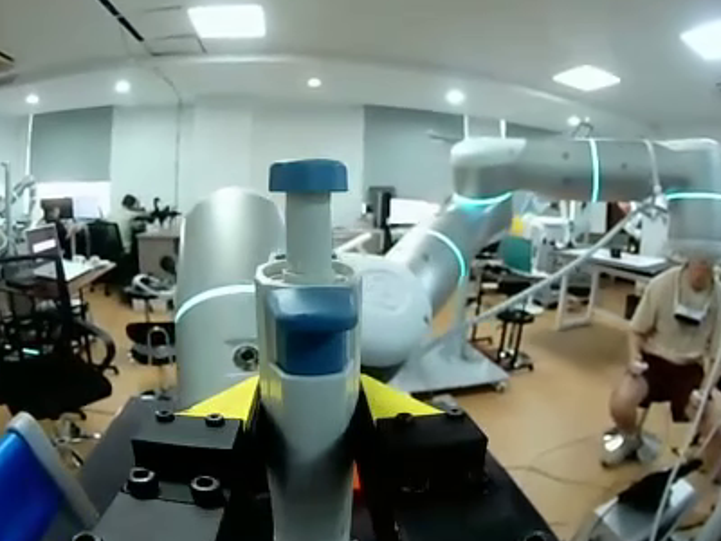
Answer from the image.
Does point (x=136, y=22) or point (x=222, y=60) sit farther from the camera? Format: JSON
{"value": "point (x=222, y=60)"}

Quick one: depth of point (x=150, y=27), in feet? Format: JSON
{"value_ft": 7.8}

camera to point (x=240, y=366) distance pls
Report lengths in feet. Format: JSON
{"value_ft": 0.7}

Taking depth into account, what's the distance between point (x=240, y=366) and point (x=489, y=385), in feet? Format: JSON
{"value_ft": 8.3}

